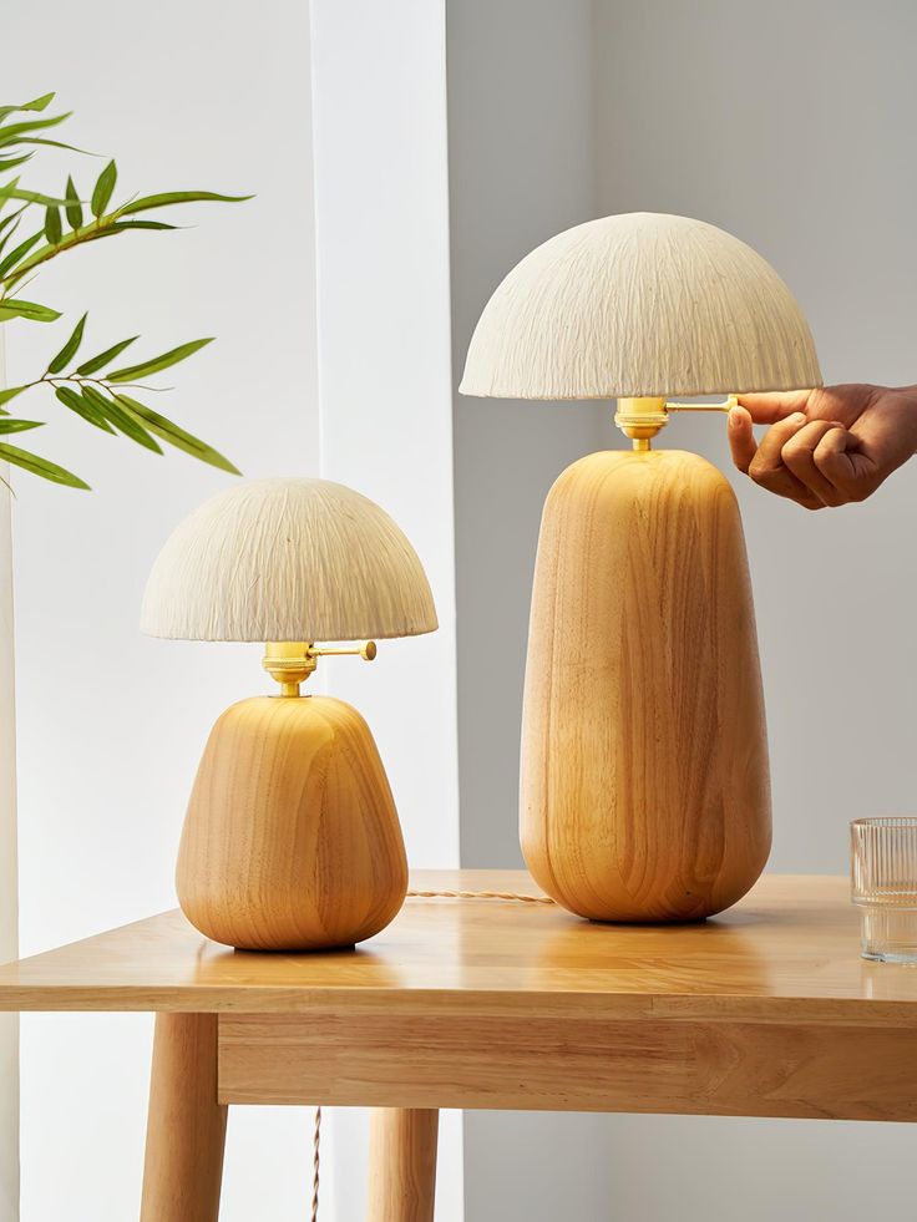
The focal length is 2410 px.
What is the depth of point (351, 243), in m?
2.21
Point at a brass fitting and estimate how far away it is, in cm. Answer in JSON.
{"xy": [655, 416], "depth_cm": 169.2}
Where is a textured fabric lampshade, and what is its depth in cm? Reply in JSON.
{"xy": [639, 317], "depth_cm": 156.1}
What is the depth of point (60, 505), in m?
2.38
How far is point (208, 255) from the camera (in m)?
2.36
